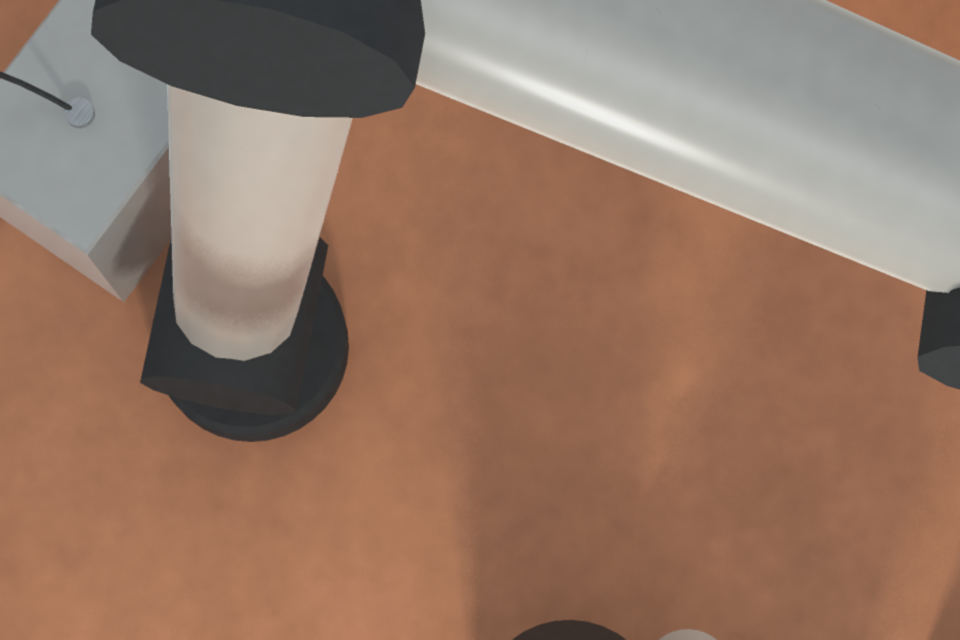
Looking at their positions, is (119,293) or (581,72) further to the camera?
(119,293)

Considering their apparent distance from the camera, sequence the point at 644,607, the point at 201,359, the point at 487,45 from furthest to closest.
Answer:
1. the point at 644,607
2. the point at 201,359
3. the point at 487,45

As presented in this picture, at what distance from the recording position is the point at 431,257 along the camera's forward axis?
48.78 inches

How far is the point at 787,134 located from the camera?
0.570m

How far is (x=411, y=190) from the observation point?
1.248 meters

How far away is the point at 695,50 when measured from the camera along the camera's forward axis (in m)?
0.556

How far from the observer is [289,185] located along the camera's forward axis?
73.1cm

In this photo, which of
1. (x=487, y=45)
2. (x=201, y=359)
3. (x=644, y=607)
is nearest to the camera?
(x=487, y=45)

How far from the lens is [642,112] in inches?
22.11

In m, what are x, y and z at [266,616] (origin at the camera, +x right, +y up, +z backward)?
(-0.124, -0.173, -1.193)

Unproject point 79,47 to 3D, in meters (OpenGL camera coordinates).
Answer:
(-0.223, 0.152, -1.140)

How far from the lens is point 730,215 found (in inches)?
48.99

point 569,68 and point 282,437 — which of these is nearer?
point 569,68

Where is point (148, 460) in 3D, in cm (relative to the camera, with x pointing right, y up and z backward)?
(-19.6, -8.3, -121.3)

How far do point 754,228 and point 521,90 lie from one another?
0.704 metres

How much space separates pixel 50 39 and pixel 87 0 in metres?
0.030

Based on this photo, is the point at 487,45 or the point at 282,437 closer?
the point at 487,45

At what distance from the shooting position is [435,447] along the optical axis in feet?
3.984

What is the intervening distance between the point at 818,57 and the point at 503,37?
0.302ft

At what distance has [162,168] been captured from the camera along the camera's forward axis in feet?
3.748

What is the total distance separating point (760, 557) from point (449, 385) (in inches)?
8.25

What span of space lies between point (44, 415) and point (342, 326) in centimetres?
18.8

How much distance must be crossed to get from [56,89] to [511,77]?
634 millimetres
